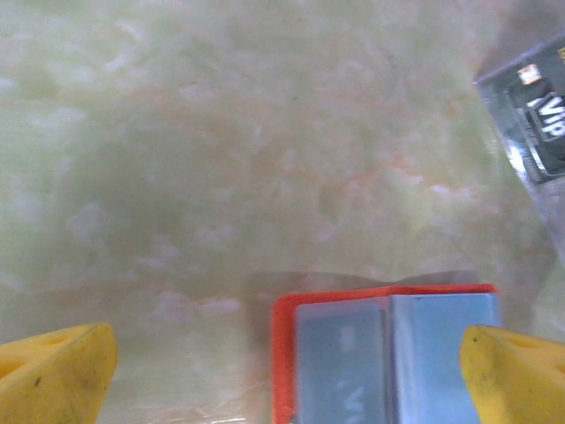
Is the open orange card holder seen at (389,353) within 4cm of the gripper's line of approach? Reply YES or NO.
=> NO
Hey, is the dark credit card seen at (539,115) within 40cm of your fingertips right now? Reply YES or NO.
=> YES
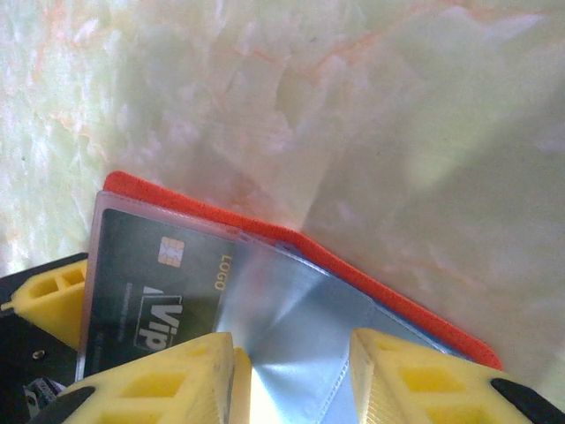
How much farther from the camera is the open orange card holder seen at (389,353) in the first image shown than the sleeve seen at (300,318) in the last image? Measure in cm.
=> 5.2cm
